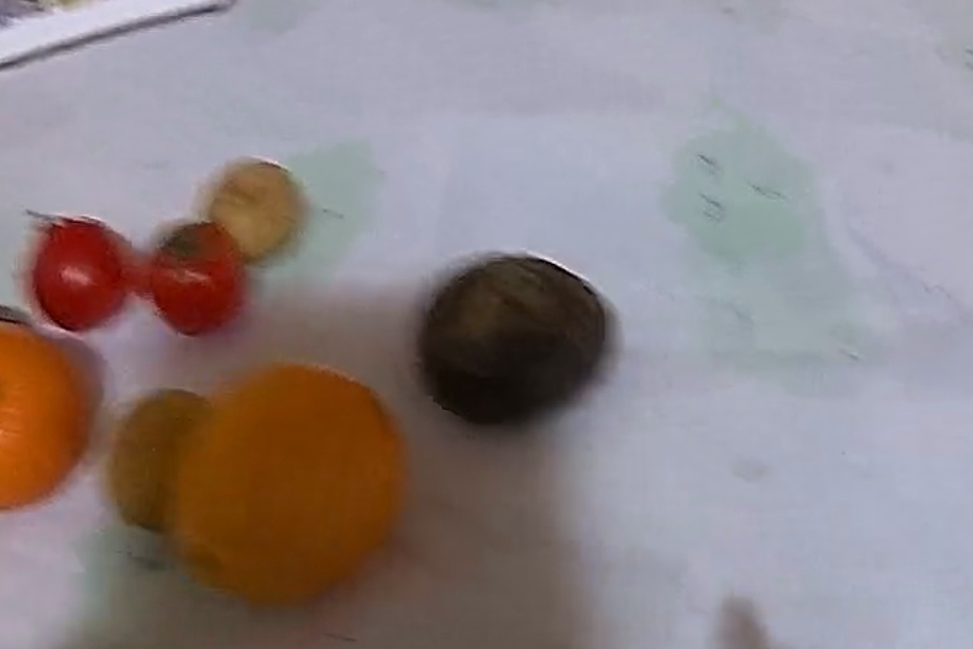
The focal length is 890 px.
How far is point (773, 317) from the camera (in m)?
0.200
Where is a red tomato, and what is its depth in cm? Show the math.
Location: (193, 277)
Endpoints: (150, 300), (240, 256)
Span in pixels = sqrt((240 - 150)**2 + (300 - 256)**2) = 100 px
True span ~ 2.3 cm
Distance from the camera = focal length * true span / span in pixels = 890 * 2.3 / 100 = 20.5 cm
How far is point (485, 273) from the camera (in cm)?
18.1
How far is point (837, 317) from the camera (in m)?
0.199
